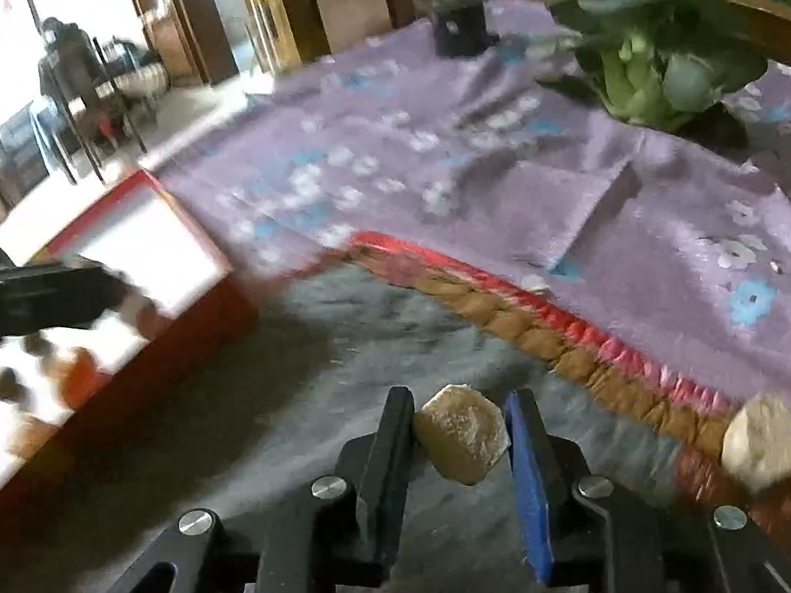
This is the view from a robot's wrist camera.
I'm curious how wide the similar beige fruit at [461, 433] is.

24 mm

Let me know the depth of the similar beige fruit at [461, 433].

107 mm

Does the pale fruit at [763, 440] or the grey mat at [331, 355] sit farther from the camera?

the grey mat

